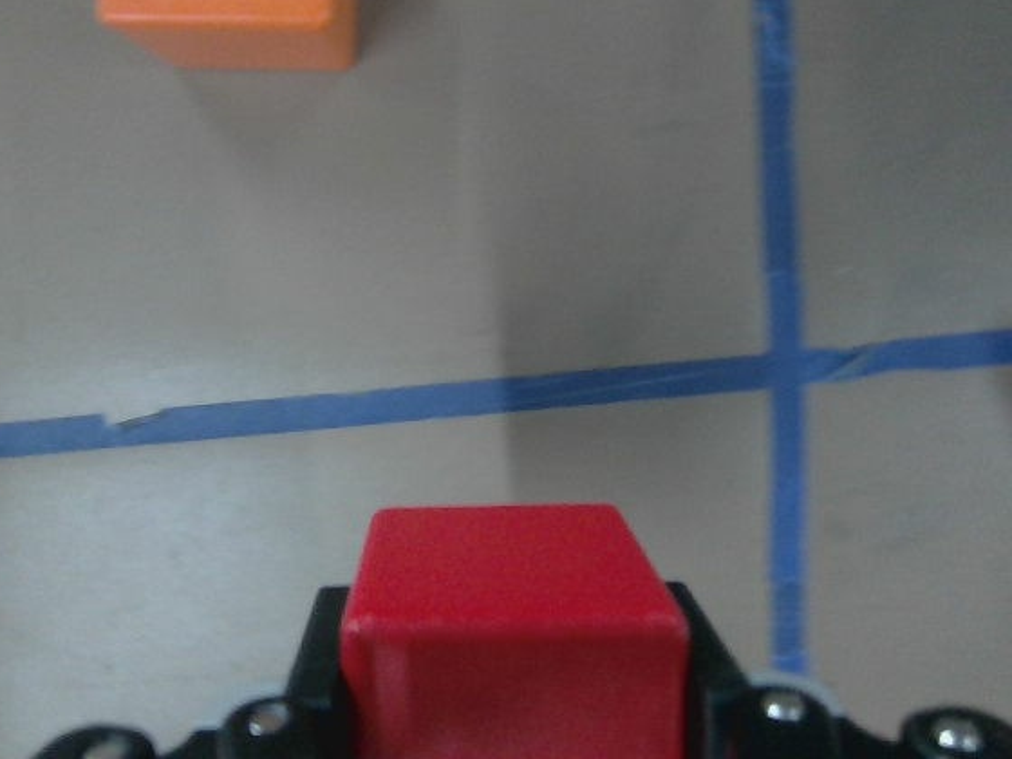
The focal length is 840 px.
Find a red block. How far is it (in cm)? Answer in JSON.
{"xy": [512, 631], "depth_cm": 12.4}
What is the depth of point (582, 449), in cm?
23.6
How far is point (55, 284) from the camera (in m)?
0.23
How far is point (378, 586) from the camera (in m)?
0.14
